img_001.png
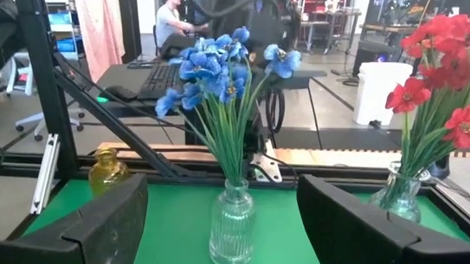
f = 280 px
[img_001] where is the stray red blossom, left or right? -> right
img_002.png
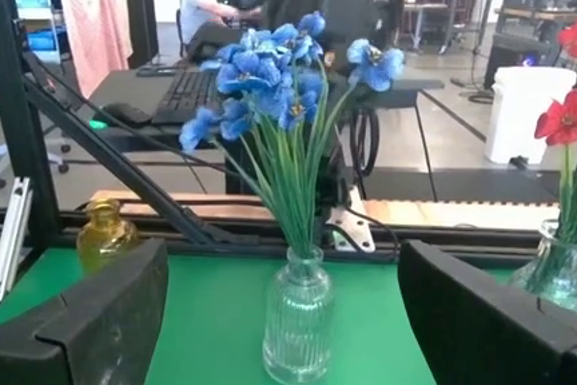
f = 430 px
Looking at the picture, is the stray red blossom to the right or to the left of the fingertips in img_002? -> right
